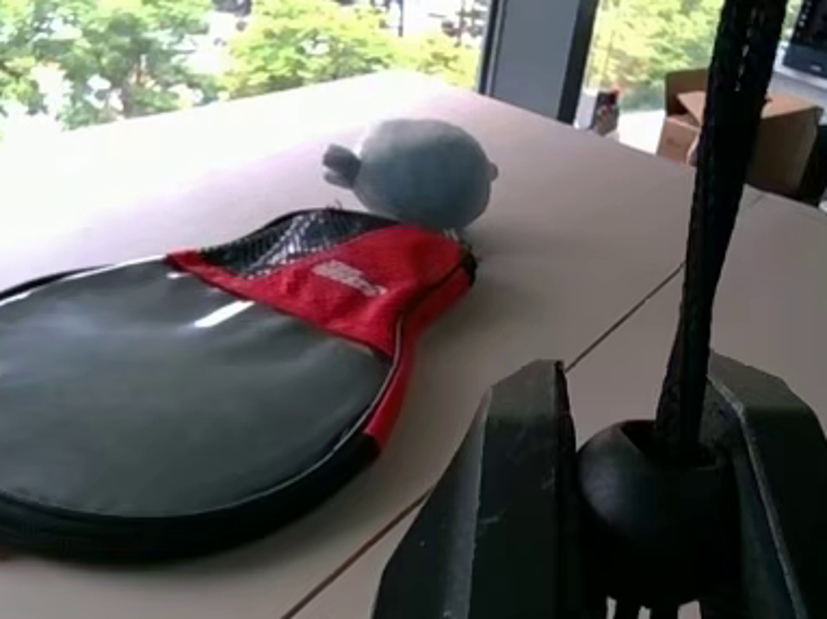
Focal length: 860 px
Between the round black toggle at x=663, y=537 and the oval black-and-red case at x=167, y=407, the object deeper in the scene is the oval black-and-red case.
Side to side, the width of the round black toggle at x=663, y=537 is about 13 mm.
